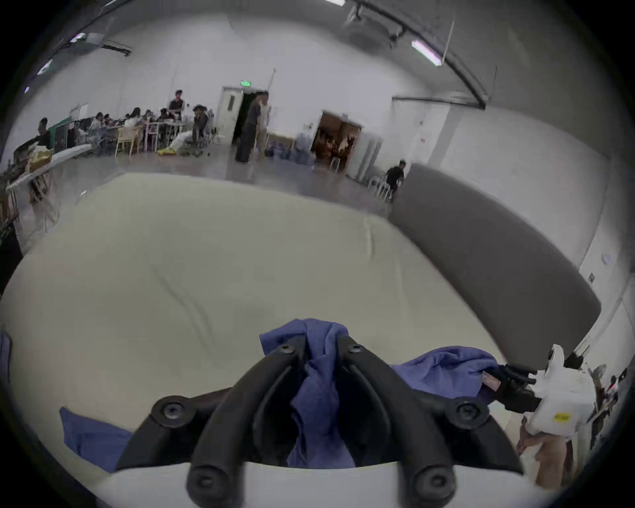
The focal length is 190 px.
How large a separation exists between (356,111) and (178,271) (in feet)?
24.852

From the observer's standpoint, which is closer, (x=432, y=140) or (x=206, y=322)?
(x=206, y=322)

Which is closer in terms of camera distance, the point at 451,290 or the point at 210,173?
the point at 451,290

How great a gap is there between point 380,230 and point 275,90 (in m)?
6.496

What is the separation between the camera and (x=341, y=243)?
81.1cm

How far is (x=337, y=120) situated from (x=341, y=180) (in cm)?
265.5

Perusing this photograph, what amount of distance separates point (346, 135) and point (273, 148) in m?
2.991

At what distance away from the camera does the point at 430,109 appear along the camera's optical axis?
5.481 meters

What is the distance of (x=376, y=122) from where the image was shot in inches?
231.65

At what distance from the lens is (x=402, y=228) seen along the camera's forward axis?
4.133ft

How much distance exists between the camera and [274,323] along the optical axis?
396 mm

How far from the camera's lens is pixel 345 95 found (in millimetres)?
5073

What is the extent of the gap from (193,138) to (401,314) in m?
4.740

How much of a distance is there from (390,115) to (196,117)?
22.044 ft

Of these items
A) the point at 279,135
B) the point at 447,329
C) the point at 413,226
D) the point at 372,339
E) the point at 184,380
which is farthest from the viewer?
the point at 279,135

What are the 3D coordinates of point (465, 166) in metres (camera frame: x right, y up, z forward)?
(5.508, 3.305, 5.119)

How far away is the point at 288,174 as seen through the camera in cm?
410.7

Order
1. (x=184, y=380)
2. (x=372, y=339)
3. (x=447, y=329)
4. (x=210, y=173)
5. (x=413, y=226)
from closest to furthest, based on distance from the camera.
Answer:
(x=184, y=380) < (x=372, y=339) < (x=447, y=329) < (x=413, y=226) < (x=210, y=173)

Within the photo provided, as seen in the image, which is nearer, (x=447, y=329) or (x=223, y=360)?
(x=223, y=360)

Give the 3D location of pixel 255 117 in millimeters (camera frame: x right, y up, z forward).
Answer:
(-1264, 2774, 3026)

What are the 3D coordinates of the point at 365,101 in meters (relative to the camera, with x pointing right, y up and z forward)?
(1.773, 5.669, 5.299)

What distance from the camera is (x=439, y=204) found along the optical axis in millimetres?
960

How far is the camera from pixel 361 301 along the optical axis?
54.8 cm
